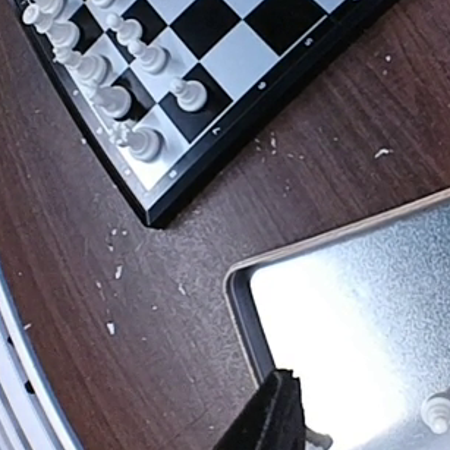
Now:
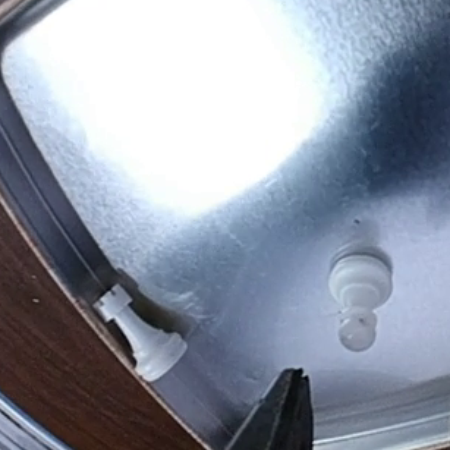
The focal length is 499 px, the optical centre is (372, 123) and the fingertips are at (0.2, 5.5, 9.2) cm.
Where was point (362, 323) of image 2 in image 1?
[441, 417]
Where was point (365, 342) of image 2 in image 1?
[444, 431]
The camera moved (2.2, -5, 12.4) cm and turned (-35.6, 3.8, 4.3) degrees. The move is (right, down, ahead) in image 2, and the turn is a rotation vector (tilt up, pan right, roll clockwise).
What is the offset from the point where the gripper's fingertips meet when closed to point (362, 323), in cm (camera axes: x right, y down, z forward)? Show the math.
Same point in image 1: (441, 417)
Lens distortion: too large to triangulate
Estimated depth ~ 10.6 cm
Right of the camera ~ -0.2 cm
Down from the camera ~ 4.5 cm
From the fingertips = (right, down, depth) - fingertips = (-0.2, 4.5, 10.6) - (0.2, 5.5, 9.2) = (-0.4, -1.0, 1.4) cm
Is that point where the fingertips would close? no
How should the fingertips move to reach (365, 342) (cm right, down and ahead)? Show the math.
Same point in image 1: (444, 431)
Lens distortion: too large to triangulate
Estimated depth ~ 10.4 cm
Right of the camera ~ -0.1 cm
Down from the camera ~ 4.9 cm
From the fingertips = (right, down, depth) - fingertips = (-0.1, 4.9, 10.4) - (0.2, 5.5, 9.2) = (-0.3, -0.6, 1.2) cm
Is that point where the fingertips would close? maybe
